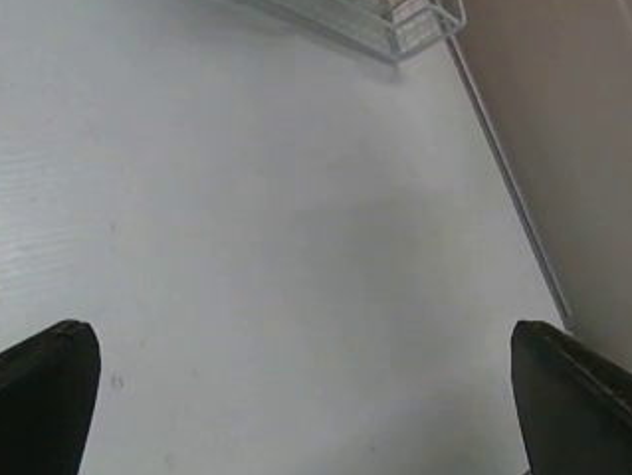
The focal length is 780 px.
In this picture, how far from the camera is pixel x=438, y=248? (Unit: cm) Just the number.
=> 61.7
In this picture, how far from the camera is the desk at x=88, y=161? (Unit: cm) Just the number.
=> 40.7
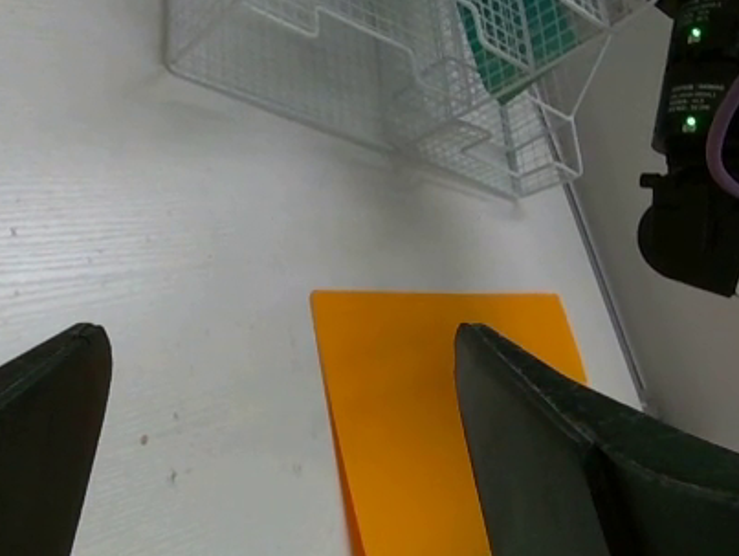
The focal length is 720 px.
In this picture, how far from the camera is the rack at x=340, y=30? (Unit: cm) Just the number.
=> 62.8
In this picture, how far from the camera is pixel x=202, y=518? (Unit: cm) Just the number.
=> 40.9
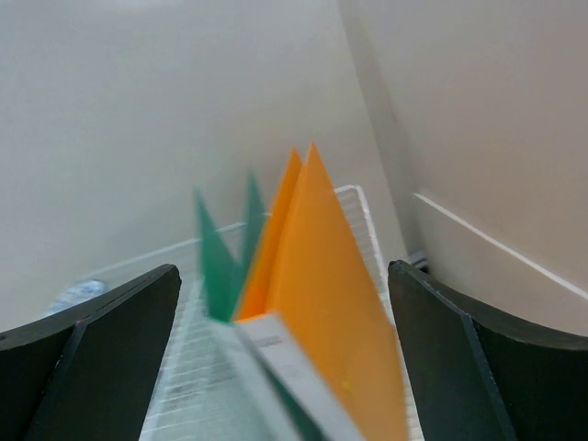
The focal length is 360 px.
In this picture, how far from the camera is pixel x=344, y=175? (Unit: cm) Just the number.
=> 53.9
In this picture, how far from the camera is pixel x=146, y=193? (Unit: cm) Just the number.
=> 47.3
